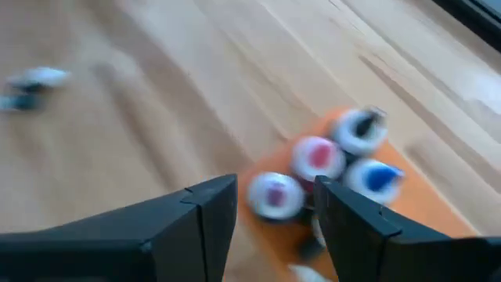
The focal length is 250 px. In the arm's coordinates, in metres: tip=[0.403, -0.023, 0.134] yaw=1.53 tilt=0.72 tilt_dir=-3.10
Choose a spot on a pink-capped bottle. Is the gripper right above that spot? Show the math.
Pink-capped bottle: at (275, 194)
Spot straight below the gripper: (279, 199)
Error right in the image ≈ -0.001 m
Error up in the image ≈ 0.003 m
Image right, in the arm's axes = (cos(yaw), sin(yaw)) = (cos(1.53), sin(1.53)) = (0.041, 0.999)
Image up, in the arm's axes = (-sin(yaw), cos(yaw)) = (-0.999, 0.041)
Move = error right * image right + error up * image up = -0.001 * (0.041, 0.999) + 0.003 * (-0.999, 0.041) = (-0.003, -0.001) m
New position = tip + move = (0.403, -0.023) + (-0.003, -0.001) = (0.400, -0.024) m
Distance to move = sqrt((-0.003)^2 + (-0.001)^2) = 0.003 m
Lined up (within 0.02 m)? 0.003 < 0.02, so yes
